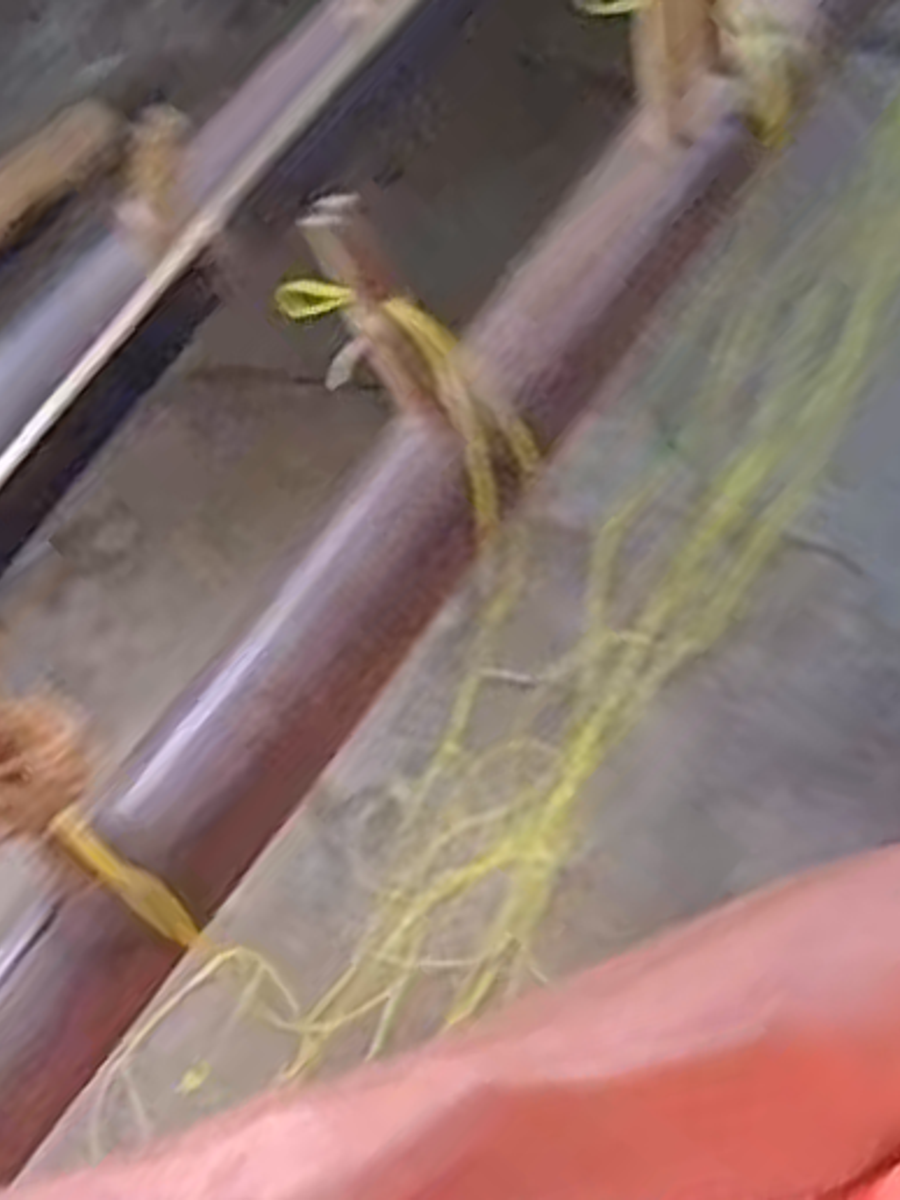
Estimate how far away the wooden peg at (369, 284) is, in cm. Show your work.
Edge pixels: (322, 198), (431, 422)
True span ≈ 7.8 cm
Span in the image = sqrt((431 - 322)^2 + (422 - 198)^2) = 249 px
Focal length ≈ 1550 px
Depth = focal length * true span / span in the image = 1550 * 7.8 / 249 = 48.6 cm
